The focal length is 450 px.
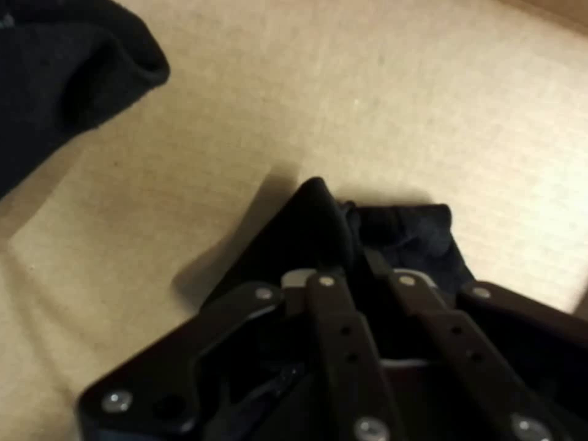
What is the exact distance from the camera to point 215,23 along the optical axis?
0.15 metres

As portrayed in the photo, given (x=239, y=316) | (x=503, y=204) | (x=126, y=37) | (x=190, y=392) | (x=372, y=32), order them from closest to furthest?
(x=190, y=392)
(x=239, y=316)
(x=126, y=37)
(x=372, y=32)
(x=503, y=204)

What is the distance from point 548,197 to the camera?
18.4cm

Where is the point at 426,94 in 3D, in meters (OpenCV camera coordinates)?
(0.048, -0.046, 0.168)

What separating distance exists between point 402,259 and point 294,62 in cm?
8.1

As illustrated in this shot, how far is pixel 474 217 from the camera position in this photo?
0.18m

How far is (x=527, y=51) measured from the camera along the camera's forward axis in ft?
0.55

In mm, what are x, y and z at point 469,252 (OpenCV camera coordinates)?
(71, 13, 187)

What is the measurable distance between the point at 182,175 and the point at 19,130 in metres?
0.06

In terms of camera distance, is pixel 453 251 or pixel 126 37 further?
pixel 453 251

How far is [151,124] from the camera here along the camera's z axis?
159 millimetres

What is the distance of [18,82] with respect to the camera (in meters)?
0.13

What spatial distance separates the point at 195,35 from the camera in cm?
15.3

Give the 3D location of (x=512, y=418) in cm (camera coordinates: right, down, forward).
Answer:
(3.5, 3.1, 7.4)

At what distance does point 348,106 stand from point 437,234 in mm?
58

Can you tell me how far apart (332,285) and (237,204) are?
5.9 centimetres

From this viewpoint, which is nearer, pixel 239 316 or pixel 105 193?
pixel 239 316

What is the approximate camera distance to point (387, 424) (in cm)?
7.1

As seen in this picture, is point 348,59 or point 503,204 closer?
point 348,59

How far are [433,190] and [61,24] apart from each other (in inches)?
5.48

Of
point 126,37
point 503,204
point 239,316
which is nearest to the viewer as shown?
point 239,316

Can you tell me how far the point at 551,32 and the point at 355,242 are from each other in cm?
10.3

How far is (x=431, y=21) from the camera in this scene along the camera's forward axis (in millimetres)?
161
